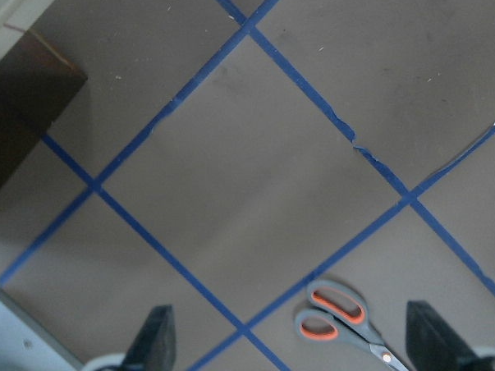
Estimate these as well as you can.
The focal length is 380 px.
**Measure how far the scissors is from the gripper's fingertips. Give it in cm. Roughly is fine.**
30

